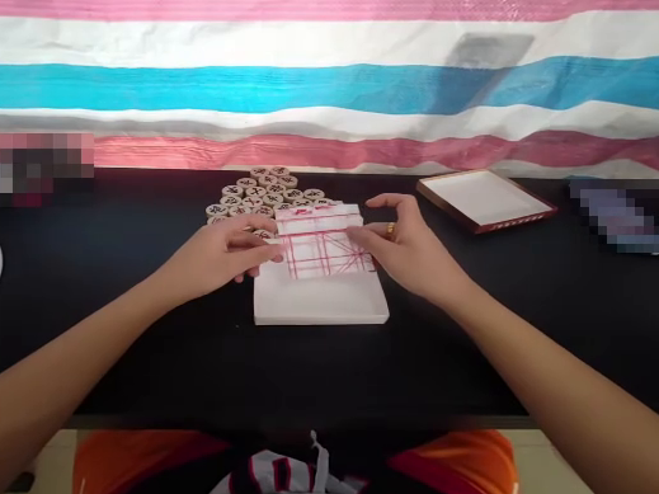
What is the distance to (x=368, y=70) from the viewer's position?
0.399 metres

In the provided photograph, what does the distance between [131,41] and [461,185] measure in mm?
441

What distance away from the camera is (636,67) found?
1.451 ft

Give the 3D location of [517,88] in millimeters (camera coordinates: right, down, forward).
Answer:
(213, -239, 457)

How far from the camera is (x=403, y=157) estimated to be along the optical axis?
0.550m

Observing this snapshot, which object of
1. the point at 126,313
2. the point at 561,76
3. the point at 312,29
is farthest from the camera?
the point at 561,76

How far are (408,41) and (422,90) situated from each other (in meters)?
0.075

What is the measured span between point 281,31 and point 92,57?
7.47 inches

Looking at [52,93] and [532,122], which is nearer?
[52,93]

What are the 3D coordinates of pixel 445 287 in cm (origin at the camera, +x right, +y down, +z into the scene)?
(8.7, 3.9, 33.0)

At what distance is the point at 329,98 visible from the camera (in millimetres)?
435

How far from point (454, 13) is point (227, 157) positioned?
335 mm

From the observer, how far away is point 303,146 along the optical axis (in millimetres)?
506

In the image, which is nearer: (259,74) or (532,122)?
(259,74)

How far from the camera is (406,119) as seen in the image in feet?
1.531

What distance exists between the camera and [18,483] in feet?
2.649

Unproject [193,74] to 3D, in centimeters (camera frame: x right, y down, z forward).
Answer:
(-13.9, -23.4, 37.5)

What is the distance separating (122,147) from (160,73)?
0.601ft

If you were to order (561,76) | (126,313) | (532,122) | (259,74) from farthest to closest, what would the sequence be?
(532,122) → (561,76) → (259,74) → (126,313)

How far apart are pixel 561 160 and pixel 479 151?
0.145 metres

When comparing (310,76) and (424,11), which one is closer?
(424,11)

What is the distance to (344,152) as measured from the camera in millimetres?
527

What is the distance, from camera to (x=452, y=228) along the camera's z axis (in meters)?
0.513
